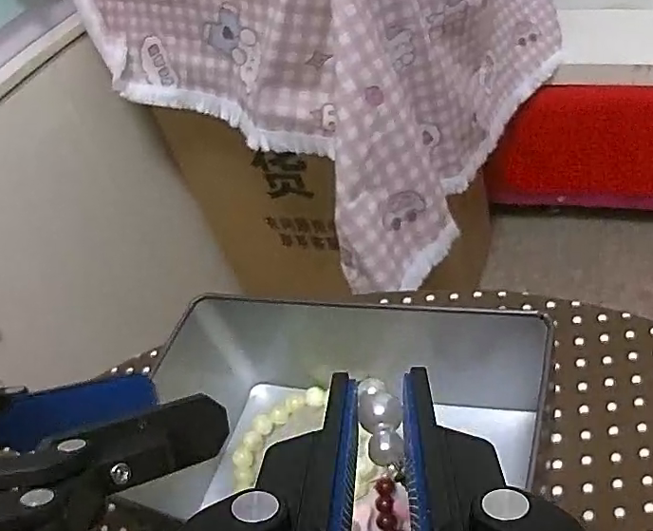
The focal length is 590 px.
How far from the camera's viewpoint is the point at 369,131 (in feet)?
2.24

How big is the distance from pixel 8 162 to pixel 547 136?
3.205ft

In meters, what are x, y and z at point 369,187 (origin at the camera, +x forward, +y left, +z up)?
(0.713, -0.052, 0.095)

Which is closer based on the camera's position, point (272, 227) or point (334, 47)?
point (334, 47)

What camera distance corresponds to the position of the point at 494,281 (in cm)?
123.0

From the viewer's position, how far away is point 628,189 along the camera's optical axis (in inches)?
44.06

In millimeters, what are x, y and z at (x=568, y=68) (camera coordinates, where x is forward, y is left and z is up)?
(1043, -471, 389)

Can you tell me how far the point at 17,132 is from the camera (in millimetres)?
748

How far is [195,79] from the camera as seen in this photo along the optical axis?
2.667ft

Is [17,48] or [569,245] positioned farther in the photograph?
[569,245]

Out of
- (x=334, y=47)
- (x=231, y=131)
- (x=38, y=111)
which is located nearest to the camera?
(x=334, y=47)

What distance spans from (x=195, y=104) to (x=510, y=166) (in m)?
0.69

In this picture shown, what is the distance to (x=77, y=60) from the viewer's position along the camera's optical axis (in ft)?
2.69

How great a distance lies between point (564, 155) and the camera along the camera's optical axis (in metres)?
1.12

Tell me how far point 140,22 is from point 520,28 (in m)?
0.70

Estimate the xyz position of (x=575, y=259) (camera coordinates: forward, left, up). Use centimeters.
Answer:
(119.3, -53.8, 1.1)

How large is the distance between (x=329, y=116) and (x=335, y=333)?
20.53 inches

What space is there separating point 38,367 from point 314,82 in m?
0.58

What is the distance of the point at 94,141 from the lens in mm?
876

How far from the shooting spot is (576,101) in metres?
1.03

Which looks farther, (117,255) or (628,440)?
(117,255)

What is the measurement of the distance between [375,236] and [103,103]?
19.72 inches

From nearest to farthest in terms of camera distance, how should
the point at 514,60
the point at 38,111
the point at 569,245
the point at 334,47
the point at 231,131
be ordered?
the point at 334,47, the point at 38,111, the point at 231,131, the point at 514,60, the point at 569,245
